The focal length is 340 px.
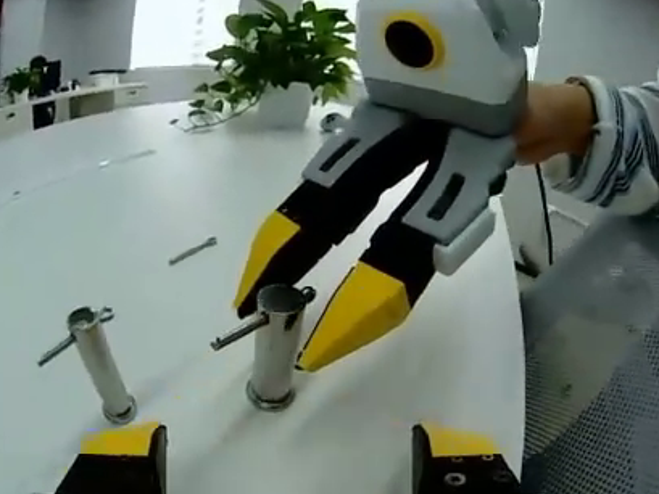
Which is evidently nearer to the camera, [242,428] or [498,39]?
[498,39]

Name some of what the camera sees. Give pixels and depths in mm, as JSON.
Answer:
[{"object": "potted plant", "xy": [285, 57], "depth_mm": 713}]

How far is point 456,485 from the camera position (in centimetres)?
6.9

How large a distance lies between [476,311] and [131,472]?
276mm

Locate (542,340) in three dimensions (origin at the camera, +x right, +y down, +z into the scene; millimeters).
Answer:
(201, 79, 265)

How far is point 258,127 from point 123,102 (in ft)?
8.426

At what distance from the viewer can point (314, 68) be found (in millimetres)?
744

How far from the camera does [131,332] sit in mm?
177

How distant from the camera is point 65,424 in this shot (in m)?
0.112

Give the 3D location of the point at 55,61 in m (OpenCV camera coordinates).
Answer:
(-2.538, -1.936, 2.153)

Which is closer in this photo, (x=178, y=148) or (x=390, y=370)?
(x=390, y=370)

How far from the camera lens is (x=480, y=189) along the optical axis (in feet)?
0.425

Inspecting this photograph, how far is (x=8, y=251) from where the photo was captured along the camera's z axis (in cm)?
21.0

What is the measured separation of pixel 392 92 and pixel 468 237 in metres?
0.079

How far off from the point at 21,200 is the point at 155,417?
374 mm

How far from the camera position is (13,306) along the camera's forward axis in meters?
0.161

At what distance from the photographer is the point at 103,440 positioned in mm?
70
